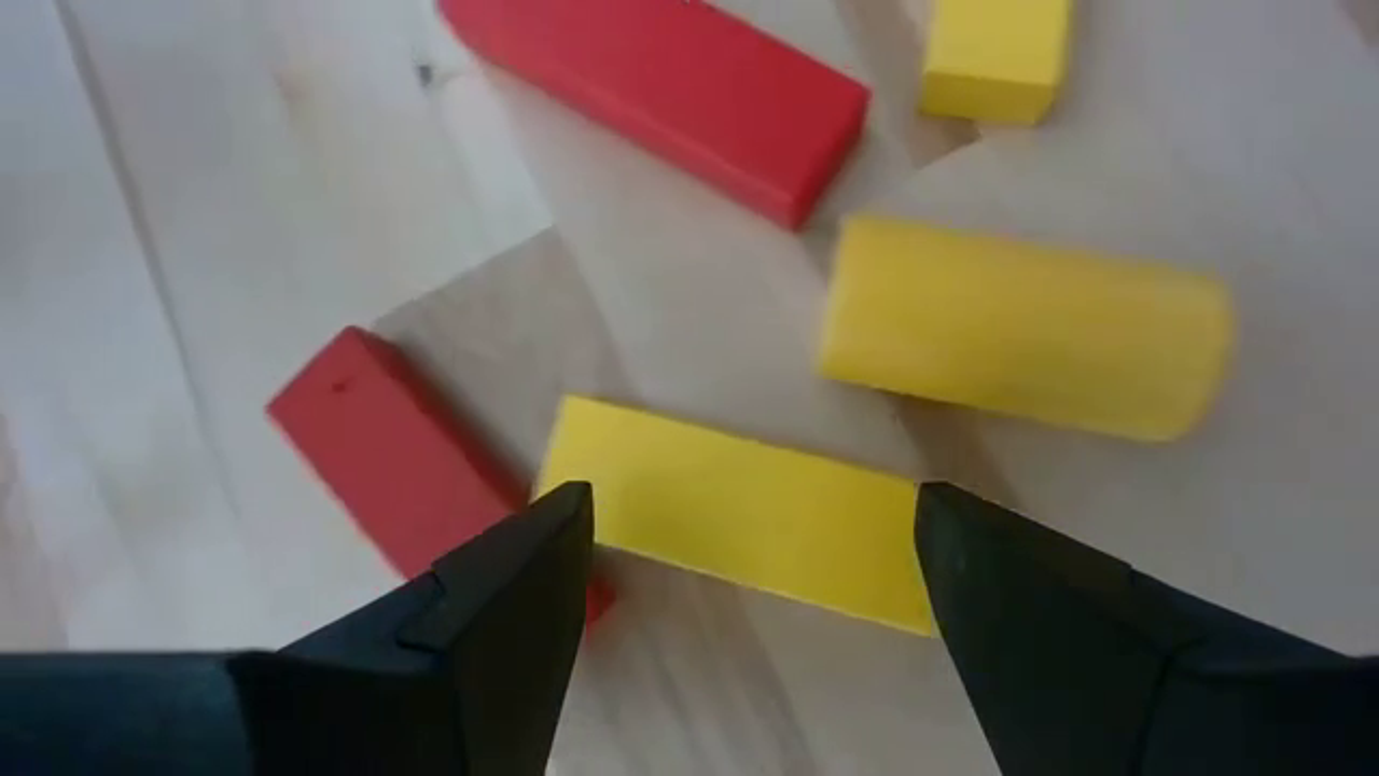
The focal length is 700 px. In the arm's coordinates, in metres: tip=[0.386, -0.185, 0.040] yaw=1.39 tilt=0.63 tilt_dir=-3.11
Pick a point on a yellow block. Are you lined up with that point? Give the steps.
Yellow block: at (755, 514)
Where the gripper would land if lowered straight down: (764, 523)
Error right in the image ≈ -0.002 m
Error up in the image ≈ 0.002 m
Image right, in the arm's axes = (cos(yaw), sin(yaw)) = (cos(1.39), sin(1.39)) = (0.180, 0.984)
Image up, in the arm's axes = (-sin(yaw), cos(yaw)) = (-0.984, 0.180)
Move = error right × image right + error up × image up = -0.002 × (0.180, 0.984) + 0.002 × (-0.984, 0.180) = (-0.002, -0.002) m
Target = tip + move = (0.386, -0.185) + (-0.002, -0.002) = (0.384, -0.187) m
Distance to move = √((-0.002)² + (-0.002)²) = 0.003 m
Lined up (within 0.02 m)? 0.003 < 0.02, so yes
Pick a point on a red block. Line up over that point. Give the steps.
Red block: at (410, 466)
Where the gripper would land if lowered straight down: (764, 523)
Error right in the image ≈ -0.066 m
Error up in the image ≈ 0.011 m
Image right, in the arm's axes = (cos(yaw), sin(yaw)) = (cos(1.39), sin(1.39)) = (0.180, 0.984)
Image up, in the arm's axes = (-sin(yaw), cos(yaw)) = (-0.984, 0.180)
Move = error right × image right + error up × image up = -0.066 × (0.180, 0.984) + 0.011 × (-0.984, 0.180) = (-0.023, -0.063) m
Target = tip + move = (0.386, -0.185) + (-0.023, -0.063) = (0.363, -0.248) m
Distance to move = √((-0.023)² + (-0.063)²) = 0.067 m
Already lined up (within 0.02 m)? 0.067 ≥ 0.02, so no
